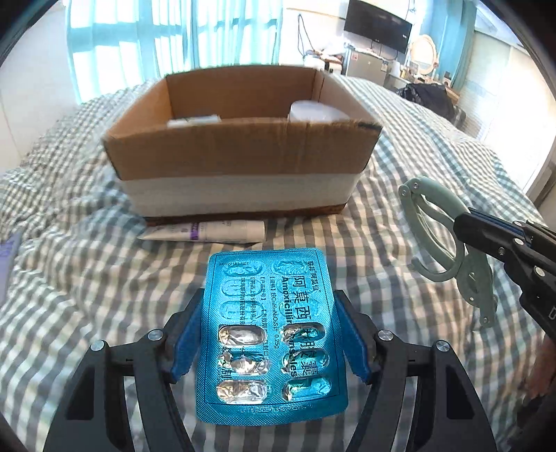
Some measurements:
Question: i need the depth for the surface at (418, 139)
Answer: Estimated at 308 mm.

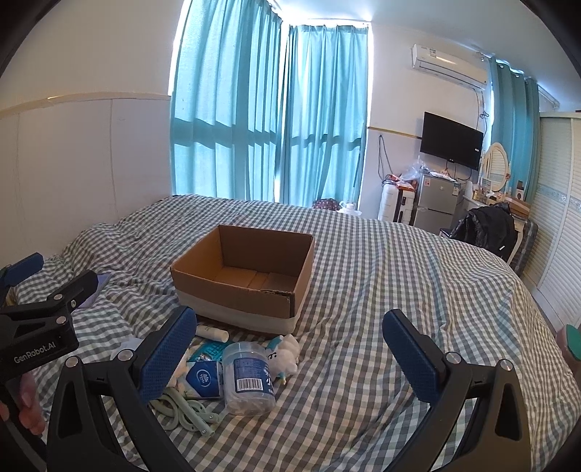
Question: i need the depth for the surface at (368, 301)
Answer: Estimated at 406 mm.

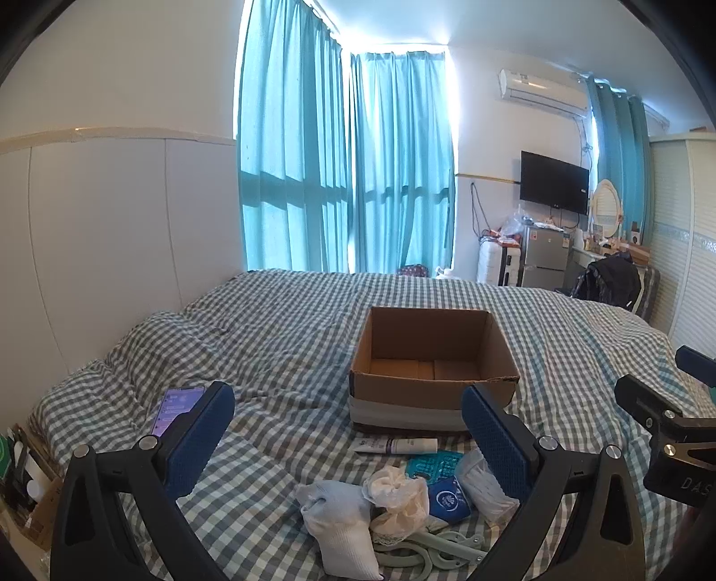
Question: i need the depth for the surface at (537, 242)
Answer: Estimated at 1659 mm.

